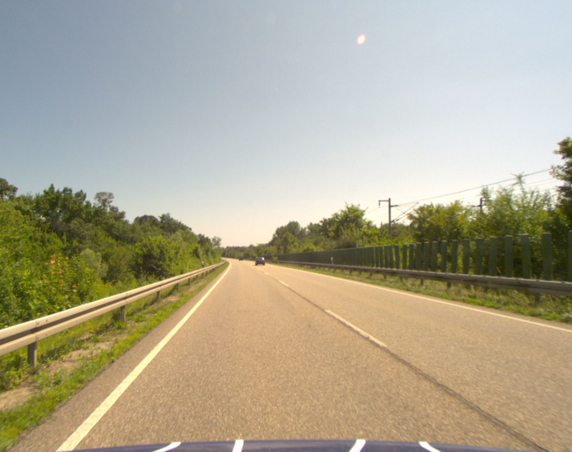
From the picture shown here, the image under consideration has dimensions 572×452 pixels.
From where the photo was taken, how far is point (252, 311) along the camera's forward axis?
419 inches

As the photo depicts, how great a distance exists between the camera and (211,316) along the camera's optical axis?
971 centimetres

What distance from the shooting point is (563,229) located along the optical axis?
13.2 metres

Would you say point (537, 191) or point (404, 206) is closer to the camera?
point (537, 191)

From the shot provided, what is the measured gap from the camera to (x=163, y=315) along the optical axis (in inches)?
373

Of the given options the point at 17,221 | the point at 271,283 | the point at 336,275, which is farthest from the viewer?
the point at 336,275

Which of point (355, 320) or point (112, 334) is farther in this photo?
point (355, 320)

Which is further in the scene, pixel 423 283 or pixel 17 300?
pixel 423 283

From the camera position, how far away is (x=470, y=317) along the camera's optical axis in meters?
9.63

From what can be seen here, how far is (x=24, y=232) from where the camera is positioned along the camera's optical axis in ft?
27.5

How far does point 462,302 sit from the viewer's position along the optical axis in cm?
1171

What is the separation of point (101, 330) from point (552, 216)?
14842 mm

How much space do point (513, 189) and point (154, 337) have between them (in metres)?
15.7

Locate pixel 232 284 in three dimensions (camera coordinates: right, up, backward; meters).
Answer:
(-3.29, -3.52, -21.03)

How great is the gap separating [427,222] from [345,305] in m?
14.4

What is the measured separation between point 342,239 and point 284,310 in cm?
2756

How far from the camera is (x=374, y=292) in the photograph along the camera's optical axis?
52.2ft

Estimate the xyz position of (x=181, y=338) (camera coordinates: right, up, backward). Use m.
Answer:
(-2.22, -2.36, -7.14)

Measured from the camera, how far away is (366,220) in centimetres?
4122

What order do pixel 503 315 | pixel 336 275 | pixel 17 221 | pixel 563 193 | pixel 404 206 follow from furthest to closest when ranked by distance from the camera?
pixel 404 206 → pixel 336 275 → pixel 563 193 → pixel 503 315 → pixel 17 221

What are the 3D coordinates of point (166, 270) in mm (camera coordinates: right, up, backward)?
(-10249, -3812, -29040)

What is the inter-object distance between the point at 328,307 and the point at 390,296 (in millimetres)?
3647

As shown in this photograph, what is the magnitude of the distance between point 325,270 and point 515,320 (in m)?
23.4
